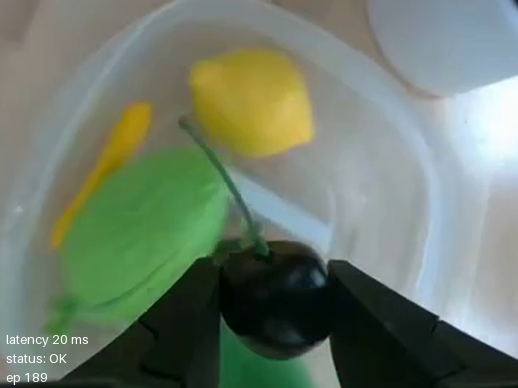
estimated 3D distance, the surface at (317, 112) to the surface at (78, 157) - 117 mm
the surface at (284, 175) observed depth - 231 mm
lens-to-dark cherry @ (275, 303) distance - 96 mm
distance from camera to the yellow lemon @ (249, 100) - 181 mm
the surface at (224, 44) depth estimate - 184 mm
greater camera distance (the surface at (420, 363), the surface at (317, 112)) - the surface at (317, 112)
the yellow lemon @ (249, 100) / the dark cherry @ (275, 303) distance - 103 mm
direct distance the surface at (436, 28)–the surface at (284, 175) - 100 mm
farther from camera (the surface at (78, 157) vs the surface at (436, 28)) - the surface at (436, 28)
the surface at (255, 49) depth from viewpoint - 185 mm
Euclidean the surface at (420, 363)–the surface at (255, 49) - 146 mm
